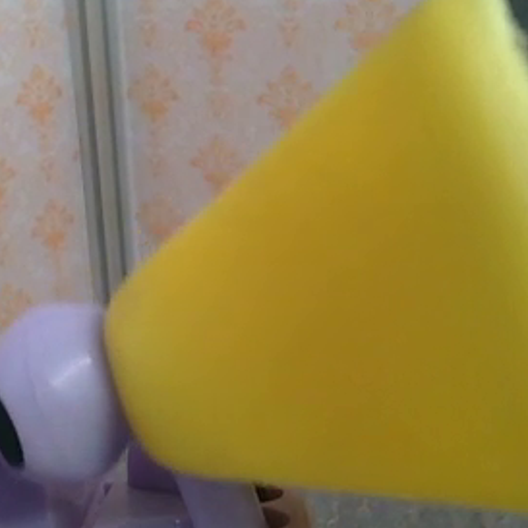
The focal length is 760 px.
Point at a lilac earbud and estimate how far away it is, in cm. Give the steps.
Location: (45, 399)
Opposite edges: (29, 312), (65, 480)
Apparent size = sqrt((65 - 29)^2 + (480 - 312)^2) = 172 px
True size ≈ 1.4 cm
Depth = focal length * true size / apparent size = 760 * 1.4 / 172 = 6.2 cm
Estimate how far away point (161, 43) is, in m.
0.699
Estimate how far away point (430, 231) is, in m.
0.043
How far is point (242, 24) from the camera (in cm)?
65.1
